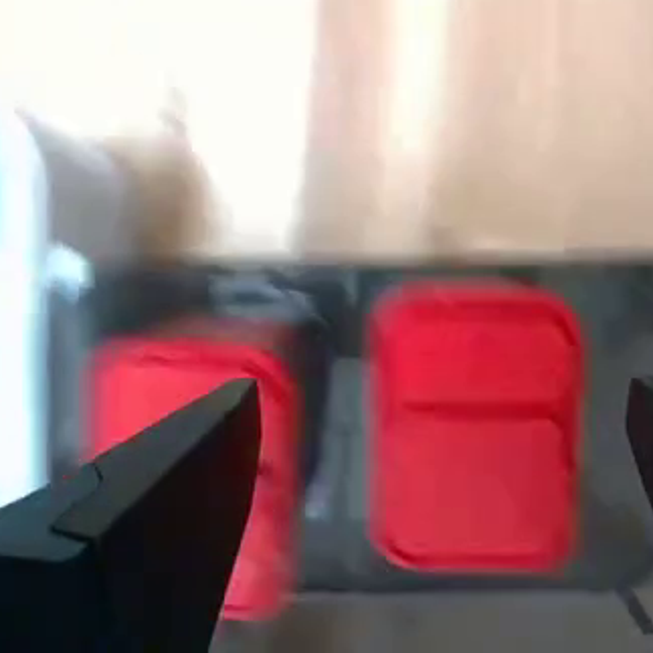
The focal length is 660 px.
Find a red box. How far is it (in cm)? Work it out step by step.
Position in the image: (476, 342)
Opposite edges: (478, 284), (478, 571)
Size in pixels = 571 - 284 = 287 px
Actual size ≈ 6.6 cm
Depth = focal length * actual size / size in pixels = 660 * 6.6 / 287 = 15.2 cm
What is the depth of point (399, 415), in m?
0.148
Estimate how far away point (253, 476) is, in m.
0.106
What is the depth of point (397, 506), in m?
0.150
